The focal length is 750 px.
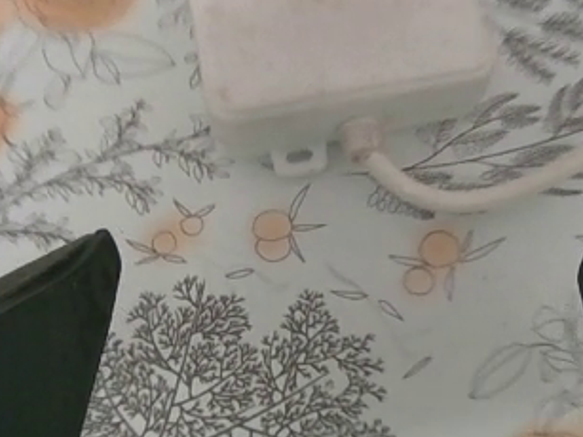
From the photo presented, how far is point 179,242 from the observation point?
214mm

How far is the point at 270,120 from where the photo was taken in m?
0.196

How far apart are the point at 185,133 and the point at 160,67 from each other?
2.4 cm

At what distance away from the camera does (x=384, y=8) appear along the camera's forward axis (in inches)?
7.78

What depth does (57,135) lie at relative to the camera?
0.738 feet

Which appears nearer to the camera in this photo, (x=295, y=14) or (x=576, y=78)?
(x=295, y=14)

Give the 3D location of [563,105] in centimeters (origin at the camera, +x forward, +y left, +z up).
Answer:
(22.2, -8.3, 3.5)

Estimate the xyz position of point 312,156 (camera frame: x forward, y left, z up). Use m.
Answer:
(0.215, -0.006, 0.018)

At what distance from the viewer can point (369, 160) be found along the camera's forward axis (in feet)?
0.673

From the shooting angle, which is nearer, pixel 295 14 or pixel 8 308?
pixel 8 308

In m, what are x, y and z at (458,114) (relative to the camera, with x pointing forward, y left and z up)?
(0.213, -0.049, 0.030)

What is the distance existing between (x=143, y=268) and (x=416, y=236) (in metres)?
0.077

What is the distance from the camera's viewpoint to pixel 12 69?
0.232m

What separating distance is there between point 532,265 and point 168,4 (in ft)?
0.451

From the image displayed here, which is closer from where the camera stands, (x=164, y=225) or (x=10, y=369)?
(x=10, y=369)

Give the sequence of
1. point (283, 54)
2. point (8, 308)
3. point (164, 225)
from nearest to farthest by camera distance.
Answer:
point (8, 308) → point (283, 54) → point (164, 225)

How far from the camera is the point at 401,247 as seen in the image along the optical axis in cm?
21.1

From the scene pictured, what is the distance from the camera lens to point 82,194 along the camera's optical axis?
219 millimetres

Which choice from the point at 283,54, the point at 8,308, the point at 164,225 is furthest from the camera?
the point at 164,225

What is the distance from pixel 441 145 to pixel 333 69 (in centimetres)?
4.6

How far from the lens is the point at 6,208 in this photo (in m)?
0.219

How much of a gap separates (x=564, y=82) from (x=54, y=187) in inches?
6.15

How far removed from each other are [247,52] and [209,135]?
36 millimetres
